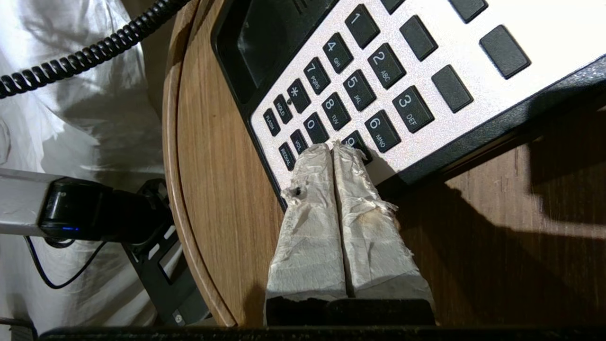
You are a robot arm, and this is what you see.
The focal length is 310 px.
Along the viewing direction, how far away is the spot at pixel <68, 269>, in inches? approximately 25.2 in
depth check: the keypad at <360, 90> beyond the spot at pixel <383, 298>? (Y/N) Y
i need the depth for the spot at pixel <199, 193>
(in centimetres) approximately 29.6 cm
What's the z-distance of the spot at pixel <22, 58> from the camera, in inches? approximately 14.6 in
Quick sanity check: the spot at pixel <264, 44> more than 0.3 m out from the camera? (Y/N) N
